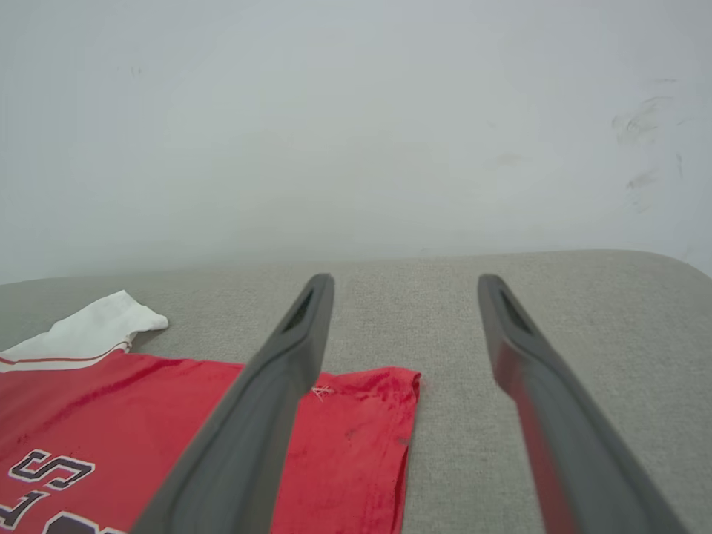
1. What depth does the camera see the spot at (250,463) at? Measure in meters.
Depth: 0.063 m.
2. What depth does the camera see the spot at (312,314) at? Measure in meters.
Depth: 0.092 m.
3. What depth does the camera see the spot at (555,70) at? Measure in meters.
Depth: 0.463 m.
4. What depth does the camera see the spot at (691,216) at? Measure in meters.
Depth: 0.523 m.
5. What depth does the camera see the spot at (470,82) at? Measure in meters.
Depth: 0.493 m.
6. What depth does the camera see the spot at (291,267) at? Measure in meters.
Depth: 0.501 m.
